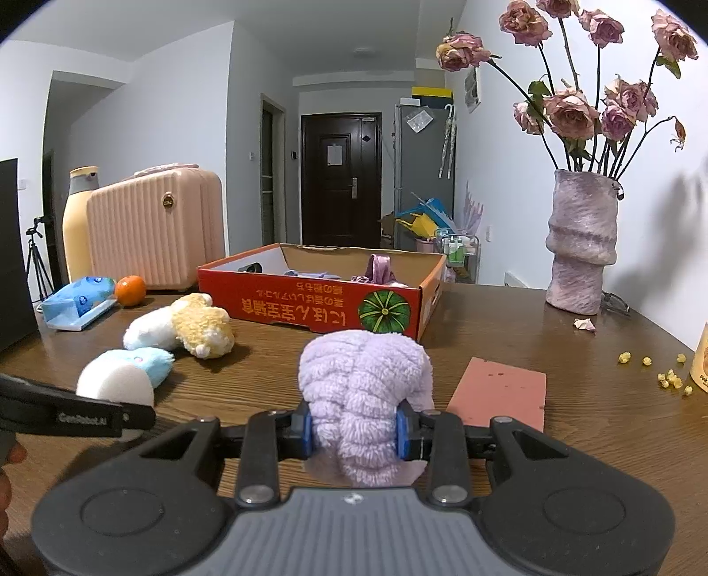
distant one of the surface at (445, 124), the purple scrunchie at (365, 389): surface at (445, 124)
depth of the surface at (313, 65) (cm): 338.3
farther from lens, the surface at (306, 422) or the surface at (582, 340): surface at (582, 340)
closest between the surface at (204, 199) and the surface at (213, 492): surface at (213, 492)
real distance the purple scrunchie at (365, 389) to the surface at (494, 341) (cm): 31.9
distance from camera to the surface at (494, 341) (cm): 38.5
